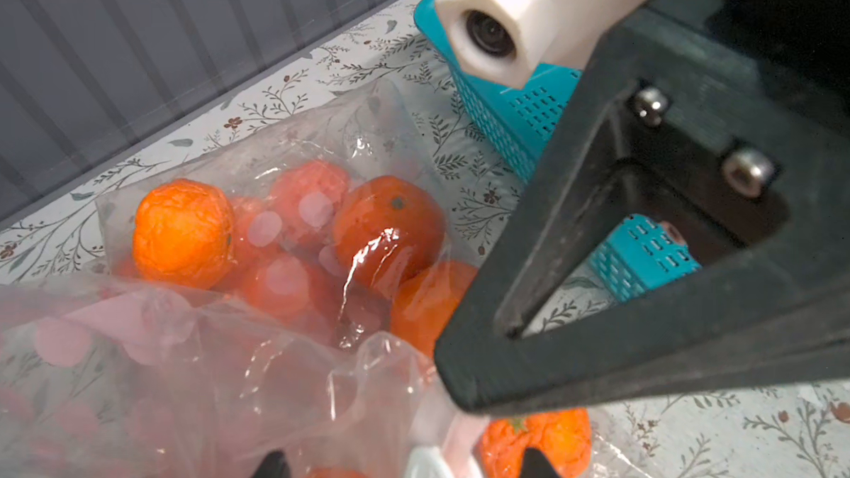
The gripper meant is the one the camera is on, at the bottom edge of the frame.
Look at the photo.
How far does the bag at (303, 218) sit to either side of the jaws? Left by 6.8 cm.
What is the remaining forward travel for the fingers to reach the bag at (303, 218)? 23.4 cm.
how far left-right is the orange at (185, 218) relative to the hand Left by 12.6 cm.
Would moving the gripper 34 cm in its pointing direction leave it still before the orange at (185, 218)? Write 1 for yes and 0 for no. 0
